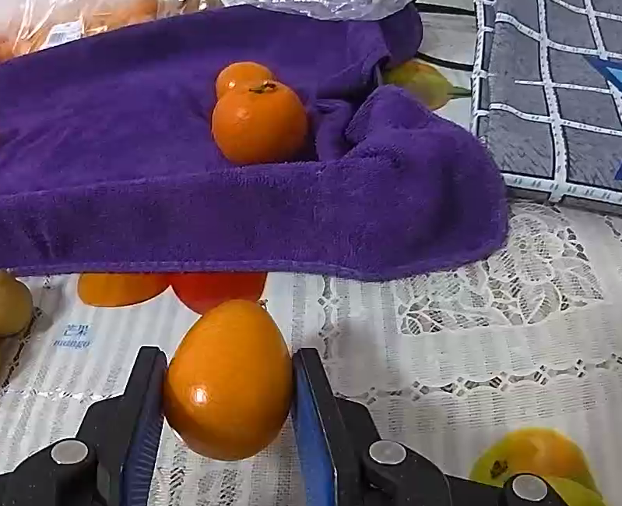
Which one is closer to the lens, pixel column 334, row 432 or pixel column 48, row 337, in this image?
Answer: Pixel column 334, row 432.
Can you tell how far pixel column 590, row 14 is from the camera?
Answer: ~24.5 centimetres.
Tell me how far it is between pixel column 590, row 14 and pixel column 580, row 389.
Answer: ~24.6 centimetres.
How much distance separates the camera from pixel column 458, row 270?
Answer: ~17.0 centimetres.
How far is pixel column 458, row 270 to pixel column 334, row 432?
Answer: ~10.1 centimetres.
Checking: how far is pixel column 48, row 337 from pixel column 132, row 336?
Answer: ~3.8 centimetres.
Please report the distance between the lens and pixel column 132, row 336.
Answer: ~16.7 centimetres.
